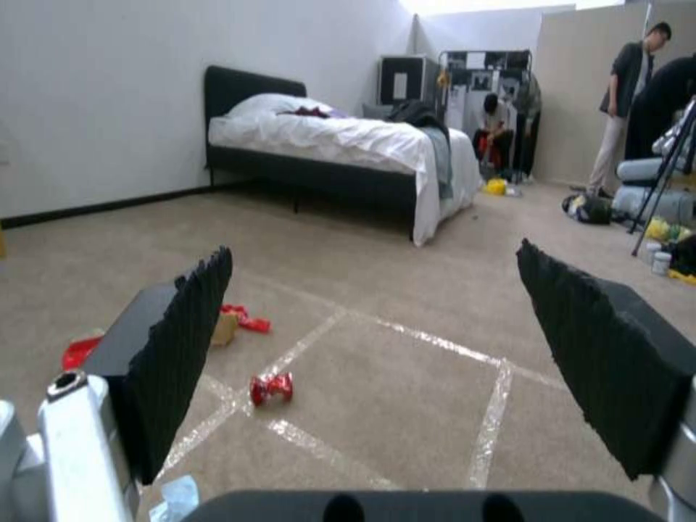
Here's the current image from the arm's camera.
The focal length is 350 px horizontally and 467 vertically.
Point (345,233) sits 7.9 feet from the camera.
The vector from point (305,159) to point (345,233) has a length of 2.0 feet.
From where the picture was taken, point (305,159) is about 8.8 feet away.
Between point (309,91) and point (511,275), the distance is 10.4 feet.
As for point (511,275) and point (362,40), the farther away is point (362,40).
The camera sees point (309,91) at a depth of 14.1 feet.
